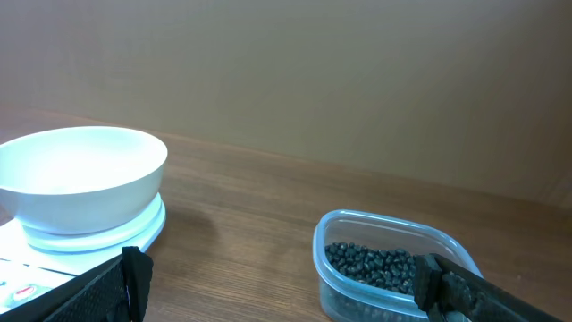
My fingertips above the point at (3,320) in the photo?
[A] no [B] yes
B
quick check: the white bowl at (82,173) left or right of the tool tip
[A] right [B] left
B
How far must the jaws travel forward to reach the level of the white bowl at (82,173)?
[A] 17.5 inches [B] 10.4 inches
B
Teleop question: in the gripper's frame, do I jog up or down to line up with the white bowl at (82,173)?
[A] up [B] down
B
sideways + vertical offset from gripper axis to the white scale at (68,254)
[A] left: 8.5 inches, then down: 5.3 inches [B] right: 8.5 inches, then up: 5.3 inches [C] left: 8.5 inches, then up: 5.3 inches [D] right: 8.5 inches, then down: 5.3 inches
A
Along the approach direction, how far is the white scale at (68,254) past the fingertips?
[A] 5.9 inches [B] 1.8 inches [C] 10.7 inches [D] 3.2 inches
A
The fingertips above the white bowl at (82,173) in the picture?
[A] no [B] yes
A
